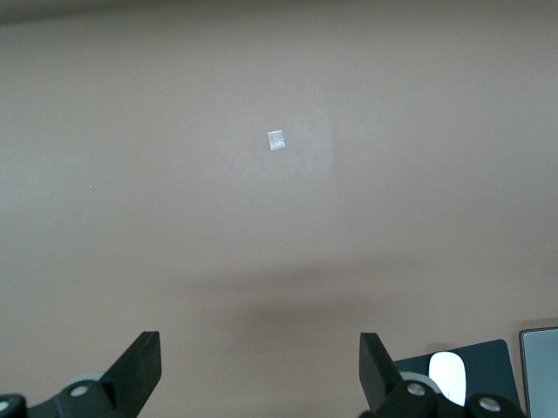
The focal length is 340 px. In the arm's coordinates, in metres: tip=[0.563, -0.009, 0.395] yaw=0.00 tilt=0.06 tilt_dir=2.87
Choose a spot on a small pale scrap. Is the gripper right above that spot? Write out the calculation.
Small pale scrap: at (275, 137)
Spot straight below the gripper: (288, 232)
Error right in the picture ≈ -0.018 m
Error up in the picture ≈ 0.158 m
Picture right, in the arm's axes = (cos(yaw), sin(yaw)) = (cos(0.00), sin(0.00)) = (1.000, 0.000)
Picture up, in the arm's axes = (-sin(yaw), cos(yaw)) = (0.000, 1.000)
Move = error right * picture right + error up * picture up = -0.018 * (1.000, 0.000) + 0.158 * (0.000, 1.000) = (-0.018, 0.158) m
Target = tip + move = (0.563, -0.009) + (-0.018, 0.158) = (0.545, 0.149) m
Distance to move = sqrt((-0.018)^2 + 0.158^2) = 0.159 m
Lined up (within 0.02 m)? 0.159 >= 0.02, so no
